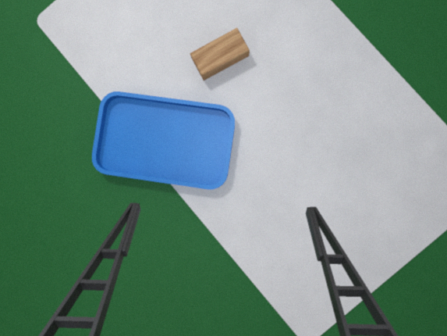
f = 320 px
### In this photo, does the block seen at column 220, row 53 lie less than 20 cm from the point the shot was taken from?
Nope

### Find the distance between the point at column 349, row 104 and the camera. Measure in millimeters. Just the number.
372

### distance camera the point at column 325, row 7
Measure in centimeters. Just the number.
37.9

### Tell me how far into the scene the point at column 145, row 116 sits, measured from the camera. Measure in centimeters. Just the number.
38.0

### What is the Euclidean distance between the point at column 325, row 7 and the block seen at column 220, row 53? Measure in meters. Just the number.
0.138

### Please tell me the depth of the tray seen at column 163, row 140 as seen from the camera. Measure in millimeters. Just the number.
378

